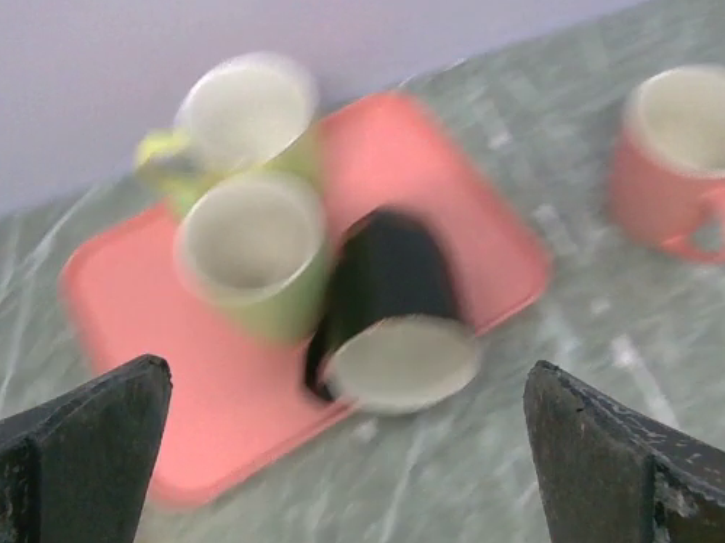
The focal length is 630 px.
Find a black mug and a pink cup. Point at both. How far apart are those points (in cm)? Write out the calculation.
Black mug: at (394, 352), depth ≈ 37.8 cm
Pink cup: at (702, 115), depth ≈ 39.6 cm
Gap in the image plane ≈ 24.6 cm
Depth gap = 39.6 − 37.8 = 1.8 cm
Straight-line distance = √(gap in the image plane² + depth gap²) = √(24.6² + 1.8²) = 24.7 cm
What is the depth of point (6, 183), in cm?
49.1
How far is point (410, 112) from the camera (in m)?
0.51
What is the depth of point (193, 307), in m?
0.45
